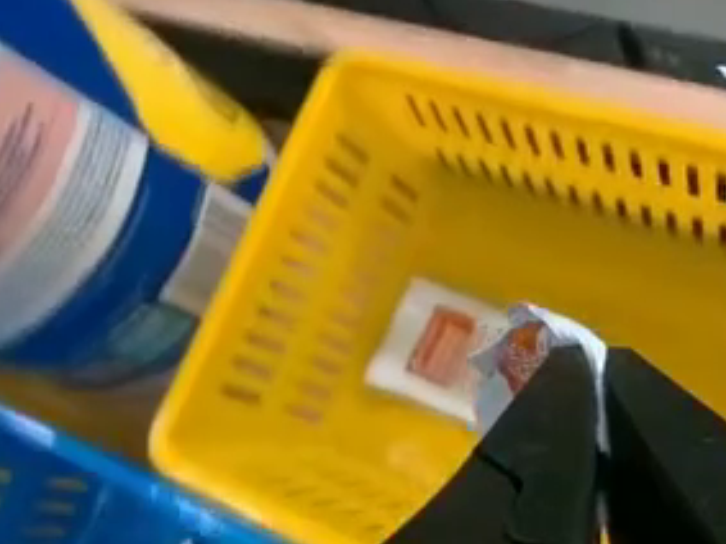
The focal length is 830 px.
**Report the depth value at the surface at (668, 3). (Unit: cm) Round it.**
Approximately 121 cm.

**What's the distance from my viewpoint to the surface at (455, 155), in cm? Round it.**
About 24 cm from the camera.

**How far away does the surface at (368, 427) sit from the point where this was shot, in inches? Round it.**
Roughly 10 in.

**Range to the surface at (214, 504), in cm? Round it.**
20 cm.

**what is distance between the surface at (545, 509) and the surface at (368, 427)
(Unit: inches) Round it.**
Around 7 in.

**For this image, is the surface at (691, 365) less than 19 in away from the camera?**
Yes.

